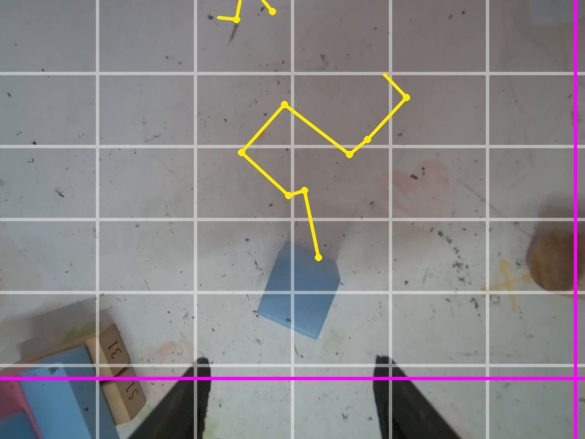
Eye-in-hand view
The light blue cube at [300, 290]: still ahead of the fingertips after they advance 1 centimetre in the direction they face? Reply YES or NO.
YES
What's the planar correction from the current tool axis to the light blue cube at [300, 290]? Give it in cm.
right: 0.5 centimetres, then up: 1.0 centimetres
